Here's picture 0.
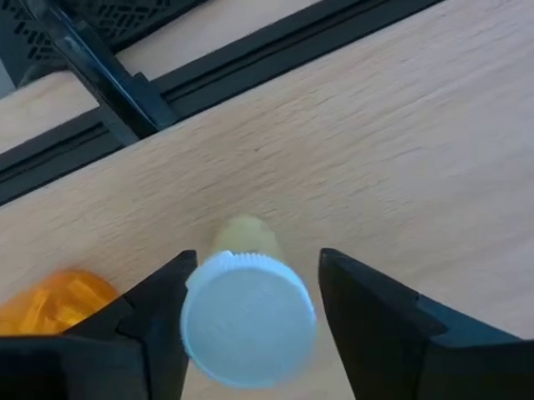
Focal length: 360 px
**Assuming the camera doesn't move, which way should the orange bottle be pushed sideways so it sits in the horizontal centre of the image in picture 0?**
right

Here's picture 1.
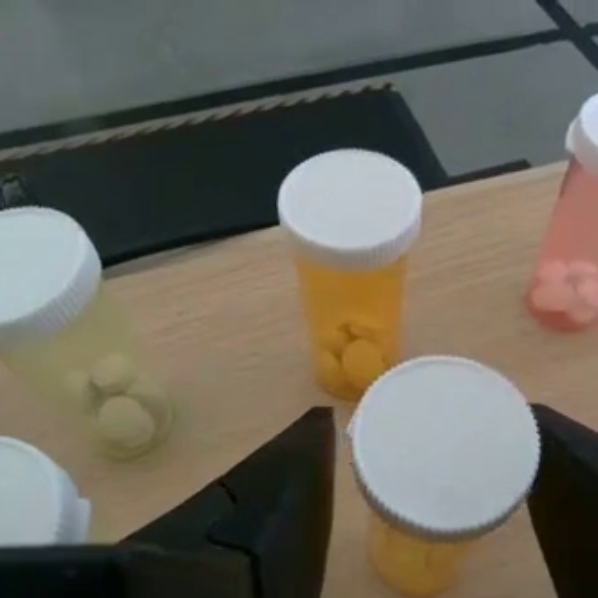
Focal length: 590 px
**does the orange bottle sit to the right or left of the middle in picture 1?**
right

